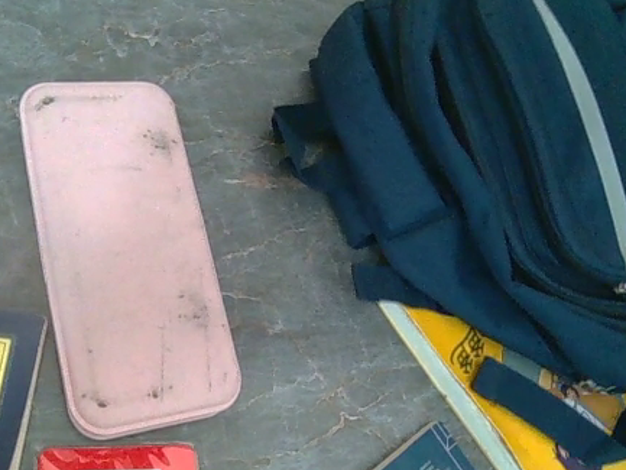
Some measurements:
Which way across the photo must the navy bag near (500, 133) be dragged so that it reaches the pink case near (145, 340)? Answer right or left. left
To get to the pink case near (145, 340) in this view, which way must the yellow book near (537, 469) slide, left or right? left
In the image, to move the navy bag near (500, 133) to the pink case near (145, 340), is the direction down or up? down
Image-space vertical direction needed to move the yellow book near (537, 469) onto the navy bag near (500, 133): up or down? up
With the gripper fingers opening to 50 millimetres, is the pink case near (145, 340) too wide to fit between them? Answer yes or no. yes
